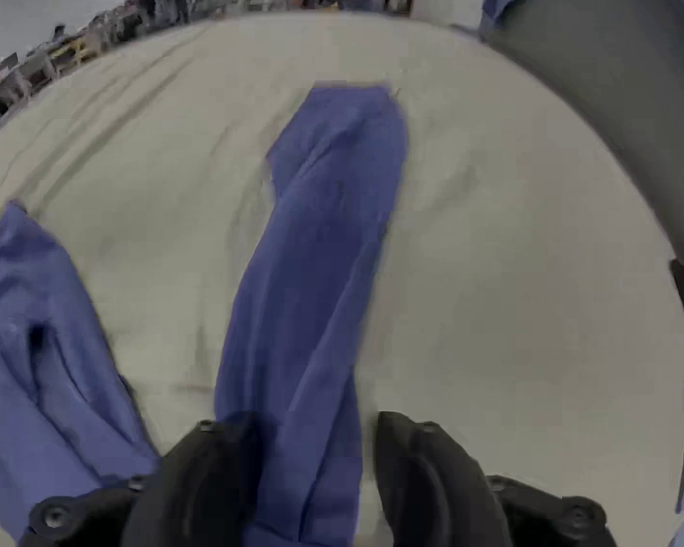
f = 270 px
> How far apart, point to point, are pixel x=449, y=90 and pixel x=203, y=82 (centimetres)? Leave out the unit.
31.9
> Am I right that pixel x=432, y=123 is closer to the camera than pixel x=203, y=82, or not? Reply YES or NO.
YES
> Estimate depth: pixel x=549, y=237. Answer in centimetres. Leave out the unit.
19.0
